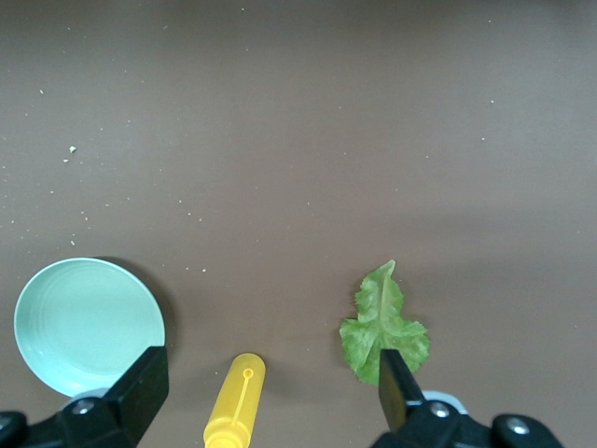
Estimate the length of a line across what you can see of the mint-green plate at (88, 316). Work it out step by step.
Actual span ≈ 19.0 cm
Opposite edges: (29, 365), (137, 279)
Apparent span = √((137 - 29)² + (365 - 279)²) = 138 px
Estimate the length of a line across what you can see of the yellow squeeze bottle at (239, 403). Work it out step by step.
Actual span ≈ 4.4 cm
Opposite edges: (217, 398), (256, 407)
Apparent span = √((256 - 217)² + (407 - 398)²) = 40 px
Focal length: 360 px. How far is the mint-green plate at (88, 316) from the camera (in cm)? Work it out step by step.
Depth = focal length × actual span / apparent span = 360 × 19.0 / 138 = 49.6 cm
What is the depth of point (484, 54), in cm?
43.5
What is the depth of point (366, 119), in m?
0.448
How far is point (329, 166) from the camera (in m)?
0.457
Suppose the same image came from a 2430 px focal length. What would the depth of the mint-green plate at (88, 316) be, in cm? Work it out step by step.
Depth = focal length × actual span / apparent span = 2430 × 19.0 / 138 = 334.6 cm
